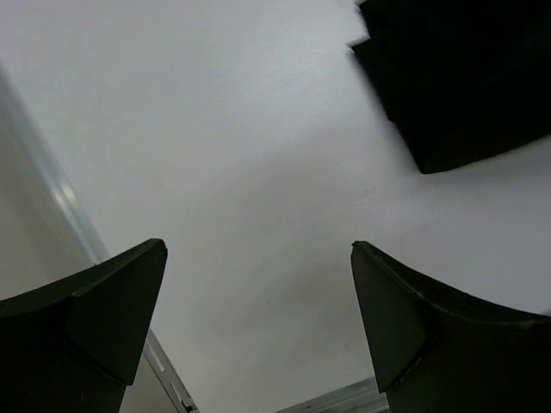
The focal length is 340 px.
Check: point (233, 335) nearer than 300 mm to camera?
no
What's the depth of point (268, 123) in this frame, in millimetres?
373 mm
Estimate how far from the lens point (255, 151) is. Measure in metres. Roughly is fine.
0.38 m
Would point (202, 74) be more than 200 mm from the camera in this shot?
yes
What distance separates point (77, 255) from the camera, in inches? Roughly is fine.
17 in
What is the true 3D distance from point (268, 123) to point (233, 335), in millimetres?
258 mm
